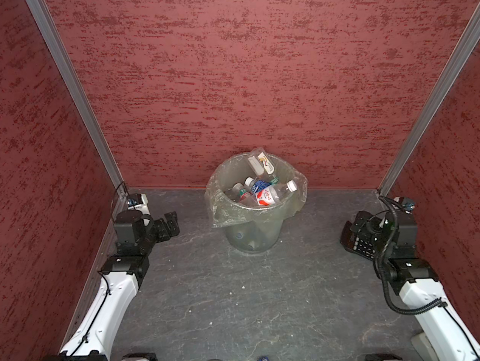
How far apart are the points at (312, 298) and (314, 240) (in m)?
0.240
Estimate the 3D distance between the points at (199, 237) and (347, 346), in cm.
62.9
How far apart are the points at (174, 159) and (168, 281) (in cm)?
50.0
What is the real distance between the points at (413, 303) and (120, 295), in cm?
55.8
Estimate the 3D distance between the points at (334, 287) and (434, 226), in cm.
40.5
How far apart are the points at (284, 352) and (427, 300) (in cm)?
45.8
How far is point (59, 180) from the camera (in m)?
0.857
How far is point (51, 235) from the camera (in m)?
0.819
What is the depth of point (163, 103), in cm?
95.7
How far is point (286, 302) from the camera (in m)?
0.917
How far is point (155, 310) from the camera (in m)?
0.896
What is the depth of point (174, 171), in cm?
120.5
